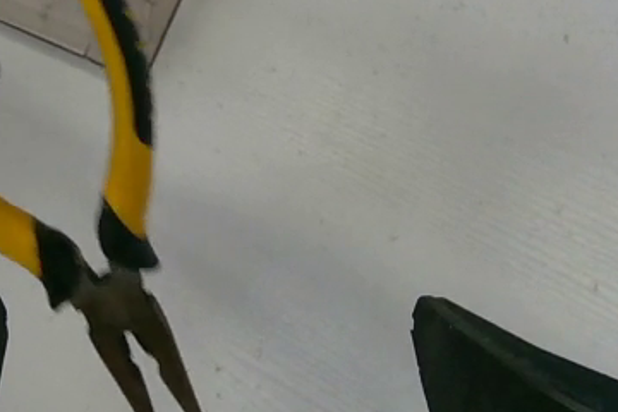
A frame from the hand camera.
Prompt: Would panning the wrist camera slightly left bring the handle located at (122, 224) nearer the image centre?
Response: Yes

Prompt: To tow the handle toward the nearer side edge of the picture, do you pull it right?
Response: No

